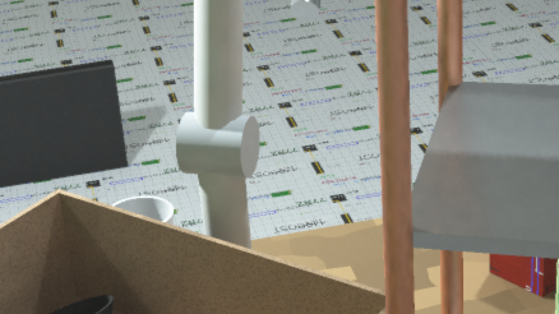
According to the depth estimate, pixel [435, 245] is 0.87 m from the camera.
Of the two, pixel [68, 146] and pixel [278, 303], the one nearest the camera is pixel [278, 303].
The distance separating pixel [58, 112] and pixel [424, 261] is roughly 1.66 m.
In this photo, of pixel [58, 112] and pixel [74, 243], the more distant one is pixel [58, 112].
